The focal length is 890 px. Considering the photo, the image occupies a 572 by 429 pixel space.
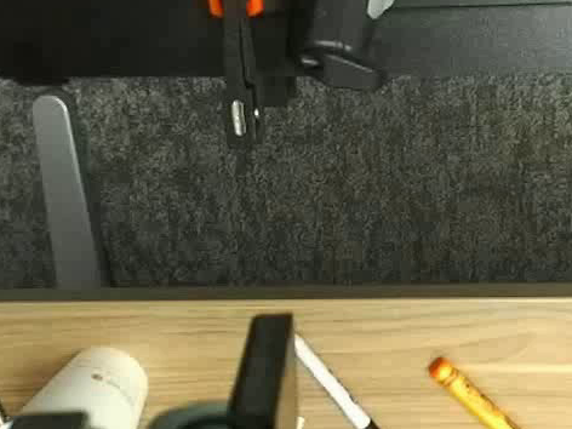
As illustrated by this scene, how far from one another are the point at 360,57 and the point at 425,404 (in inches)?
10.63

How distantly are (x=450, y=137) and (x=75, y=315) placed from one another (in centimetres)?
78.2

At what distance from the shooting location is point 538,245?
1332 millimetres

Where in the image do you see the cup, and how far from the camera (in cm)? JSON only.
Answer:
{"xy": [91, 389], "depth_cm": 58.6}

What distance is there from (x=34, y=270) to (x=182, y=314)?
0.960 m

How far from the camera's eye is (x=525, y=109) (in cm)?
125.3

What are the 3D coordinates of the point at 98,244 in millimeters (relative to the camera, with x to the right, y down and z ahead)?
(-293, 48, 1448)

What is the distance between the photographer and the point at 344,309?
0.593m

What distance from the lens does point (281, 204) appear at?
1.380 meters

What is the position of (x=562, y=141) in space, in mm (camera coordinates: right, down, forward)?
(402, -107, 1261)

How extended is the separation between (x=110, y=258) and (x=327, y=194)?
37.8 centimetres

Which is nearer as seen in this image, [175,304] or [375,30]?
[375,30]

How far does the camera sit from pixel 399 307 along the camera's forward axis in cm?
58.4

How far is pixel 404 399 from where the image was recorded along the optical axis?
60.9 cm

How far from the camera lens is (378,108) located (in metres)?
1.291

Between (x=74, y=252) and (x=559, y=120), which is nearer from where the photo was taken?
(x=559, y=120)

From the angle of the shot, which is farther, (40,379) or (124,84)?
(124,84)

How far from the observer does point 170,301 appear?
2.022ft
